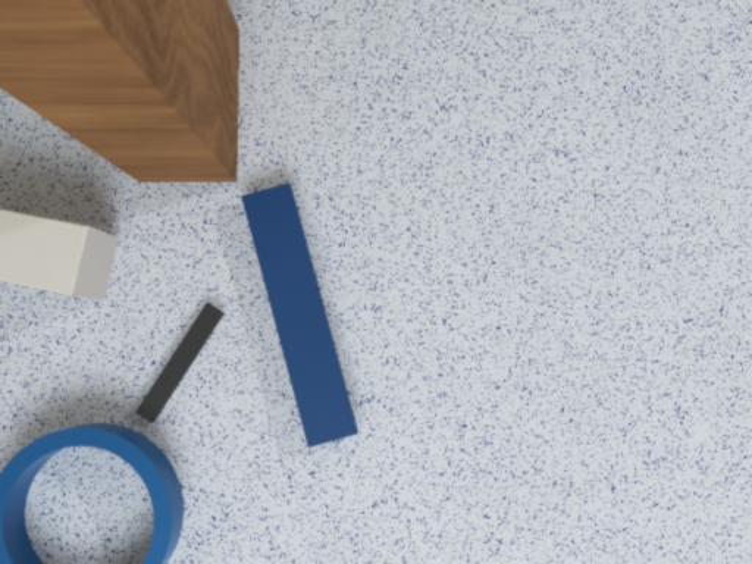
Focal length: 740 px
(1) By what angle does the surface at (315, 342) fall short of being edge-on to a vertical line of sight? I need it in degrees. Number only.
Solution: 90
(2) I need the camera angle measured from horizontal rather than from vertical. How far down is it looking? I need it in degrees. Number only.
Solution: 85
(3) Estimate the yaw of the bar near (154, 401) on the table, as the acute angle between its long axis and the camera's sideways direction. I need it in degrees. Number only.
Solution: 58
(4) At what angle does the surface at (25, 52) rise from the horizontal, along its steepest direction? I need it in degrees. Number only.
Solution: 90
